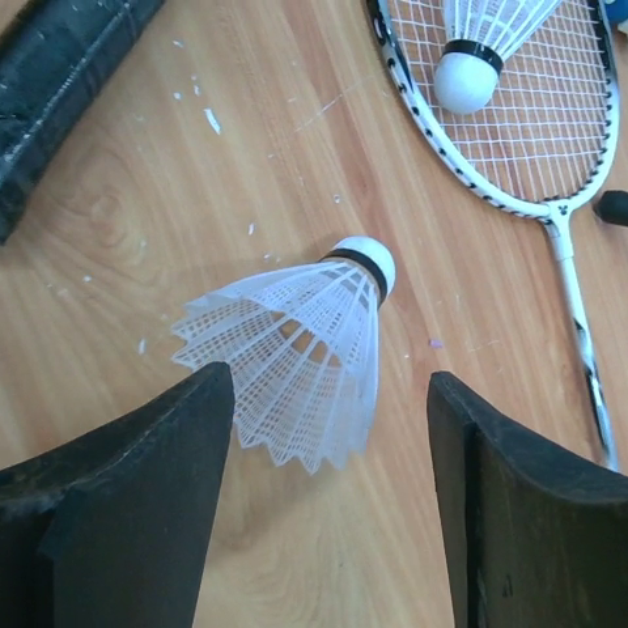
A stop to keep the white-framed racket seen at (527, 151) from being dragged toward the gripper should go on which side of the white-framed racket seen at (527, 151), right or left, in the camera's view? left
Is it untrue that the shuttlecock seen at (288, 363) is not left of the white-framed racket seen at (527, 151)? yes
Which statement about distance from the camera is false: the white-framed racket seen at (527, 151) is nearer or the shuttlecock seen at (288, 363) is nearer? the white-framed racket is nearer
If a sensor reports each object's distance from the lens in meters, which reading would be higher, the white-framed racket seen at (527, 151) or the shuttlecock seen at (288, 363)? the white-framed racket
